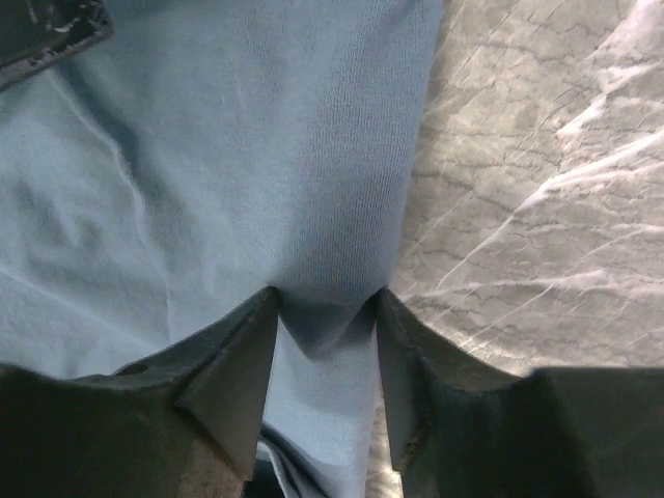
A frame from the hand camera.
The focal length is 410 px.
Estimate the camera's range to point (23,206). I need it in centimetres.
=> about 16.7 centimetres
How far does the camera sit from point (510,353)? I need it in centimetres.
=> about 14.6 centimetres
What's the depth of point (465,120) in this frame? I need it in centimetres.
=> about 11.2 centimetres
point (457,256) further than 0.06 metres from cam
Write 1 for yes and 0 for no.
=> 1
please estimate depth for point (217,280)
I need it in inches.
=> about 6.2 inches
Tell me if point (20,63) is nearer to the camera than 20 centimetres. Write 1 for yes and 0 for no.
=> 1
